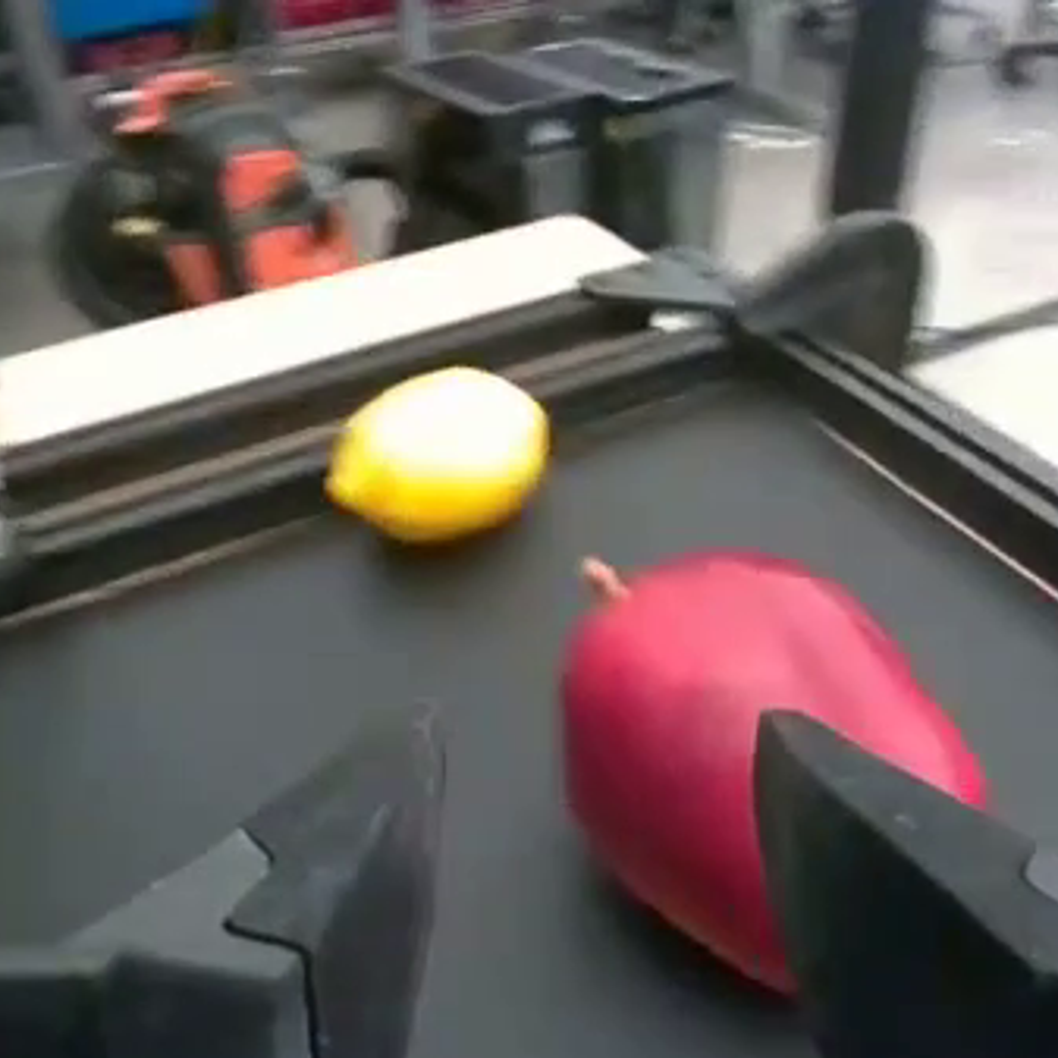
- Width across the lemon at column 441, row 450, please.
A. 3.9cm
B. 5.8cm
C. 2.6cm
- B
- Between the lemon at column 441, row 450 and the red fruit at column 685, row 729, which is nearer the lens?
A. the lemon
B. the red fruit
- B
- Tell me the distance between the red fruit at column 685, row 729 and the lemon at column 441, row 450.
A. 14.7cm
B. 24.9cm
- A
